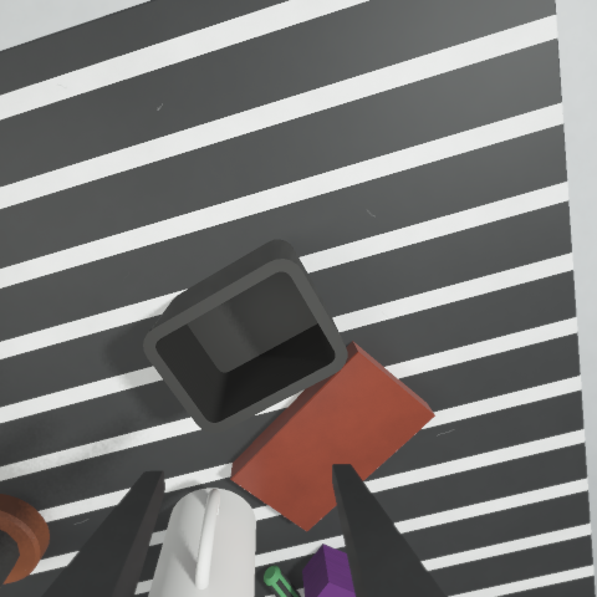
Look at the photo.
Input: Distance the end effector must still advance to come level with the mug?
1. 132 millimeters 2. 192 millimeters
Output: 1
Input: Distance the end effector must still advance to come level with the bin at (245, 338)?
1. 184 millimeters 2. 94 millimeters 3. 708 millimeters 4. 361 millimeters
Output: 1
Input: Distance the end effector must still advance to come level with the box at (330, 433)?
1. 235 millimeters 2. 167 millimeters 3. 119 millimeters 4. 84 millimeters
Output: 2
Input: Distance the end effector must still advance to come level with the block at (327, 575)?
1. 62 millimeters 2. 159 millimeters 3. 39 millimeters 4. 99 millimeters
Output: 2
